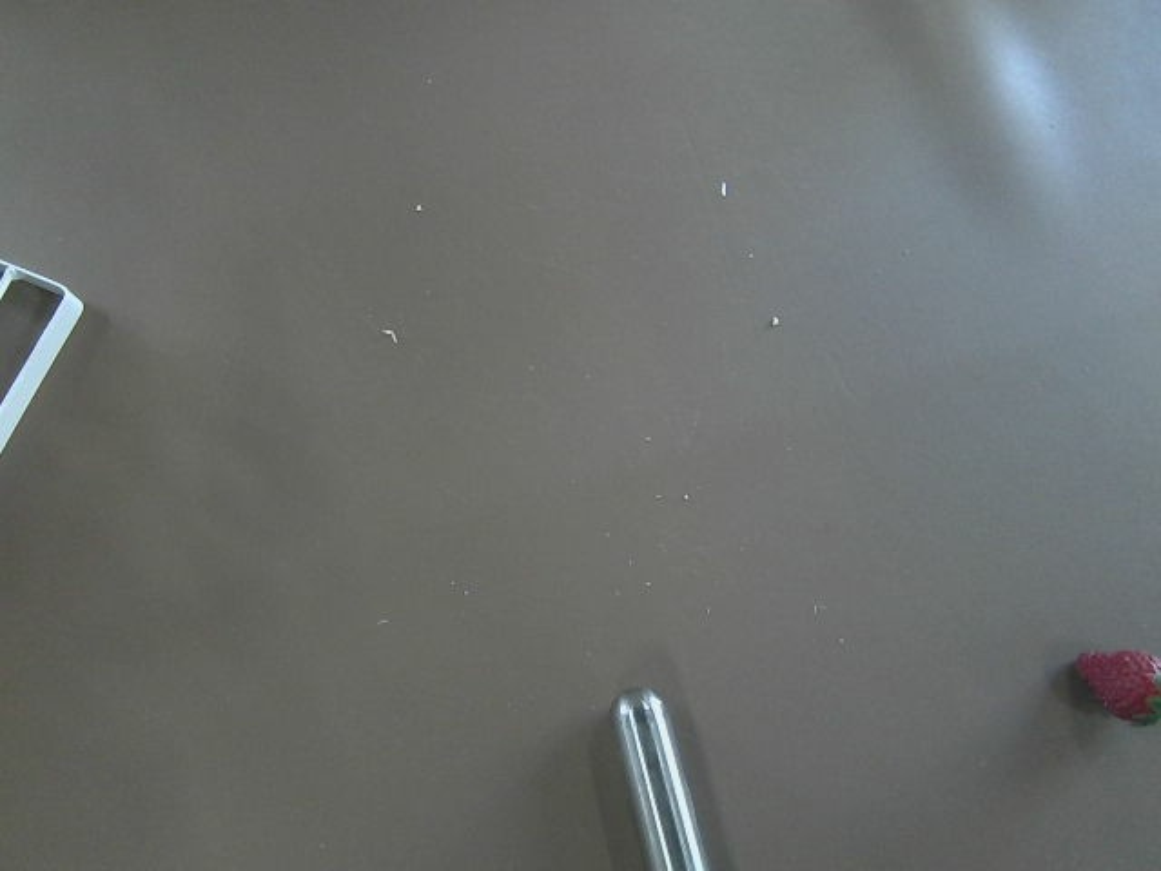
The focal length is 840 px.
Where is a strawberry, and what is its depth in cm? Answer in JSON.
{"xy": [1121, 679], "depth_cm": 35.5}
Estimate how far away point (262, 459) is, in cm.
34.9
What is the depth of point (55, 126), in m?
0.37
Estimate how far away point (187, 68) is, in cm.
38.7
